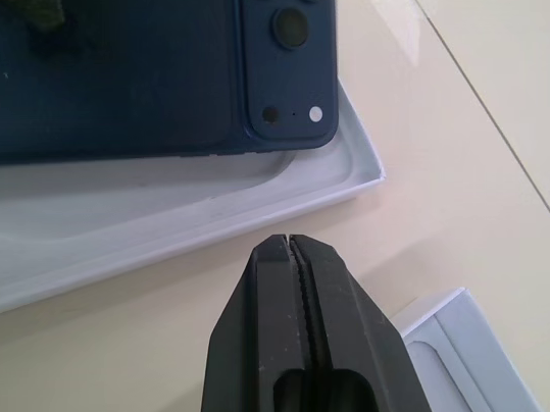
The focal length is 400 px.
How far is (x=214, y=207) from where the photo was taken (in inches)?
5.83

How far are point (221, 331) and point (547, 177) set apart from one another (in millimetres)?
280

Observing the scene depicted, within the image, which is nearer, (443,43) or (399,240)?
(399,240)

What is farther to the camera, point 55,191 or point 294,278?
point 55,191

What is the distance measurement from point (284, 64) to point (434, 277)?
4.91 inches

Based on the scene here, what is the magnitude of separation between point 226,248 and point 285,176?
38 mm

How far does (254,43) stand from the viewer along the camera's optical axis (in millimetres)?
142

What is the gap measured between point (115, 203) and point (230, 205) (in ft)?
0.135

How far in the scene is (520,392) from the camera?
175 millimetres

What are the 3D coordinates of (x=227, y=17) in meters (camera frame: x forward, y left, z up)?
(0.137, 0.016, 0.063)

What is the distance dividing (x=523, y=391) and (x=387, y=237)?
0.283 feet

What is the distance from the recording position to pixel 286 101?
151mm

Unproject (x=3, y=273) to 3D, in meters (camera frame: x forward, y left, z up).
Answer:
(0.111, 0.079, -0.020)

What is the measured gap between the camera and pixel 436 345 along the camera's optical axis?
0.183 m

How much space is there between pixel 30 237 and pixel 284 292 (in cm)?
9.0

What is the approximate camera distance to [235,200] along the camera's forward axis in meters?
0.152

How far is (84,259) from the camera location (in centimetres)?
12.2

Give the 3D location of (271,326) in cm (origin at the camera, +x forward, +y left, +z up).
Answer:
(6.3, 0.1, -1.9)

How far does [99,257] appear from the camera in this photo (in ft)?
0.407

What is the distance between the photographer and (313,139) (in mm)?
161

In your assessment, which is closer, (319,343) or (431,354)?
(319,343)

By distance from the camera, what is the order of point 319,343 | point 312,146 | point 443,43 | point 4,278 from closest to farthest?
point 319,343 → point 4,278 → point 312,146 → point 443,43

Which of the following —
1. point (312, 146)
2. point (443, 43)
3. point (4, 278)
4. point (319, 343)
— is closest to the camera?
point (319, 343)
